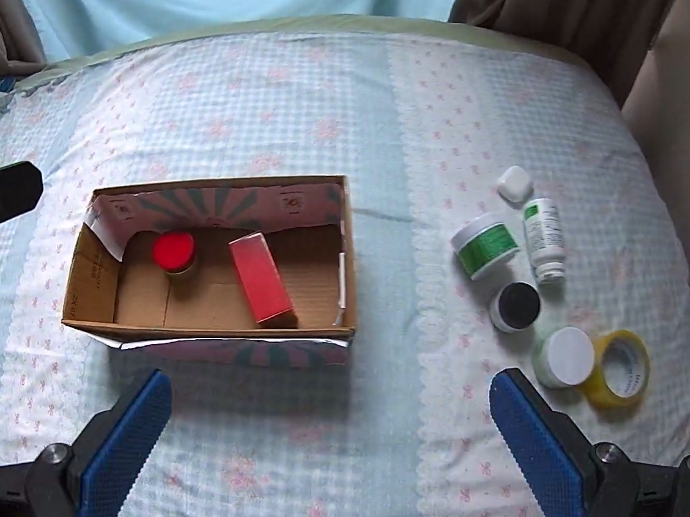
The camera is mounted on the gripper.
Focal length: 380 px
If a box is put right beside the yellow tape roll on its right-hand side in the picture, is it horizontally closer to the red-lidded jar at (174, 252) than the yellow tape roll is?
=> no
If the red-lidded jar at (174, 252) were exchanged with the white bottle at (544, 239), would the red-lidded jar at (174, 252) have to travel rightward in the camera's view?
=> yes
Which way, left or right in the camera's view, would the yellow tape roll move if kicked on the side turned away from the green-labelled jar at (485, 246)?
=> left
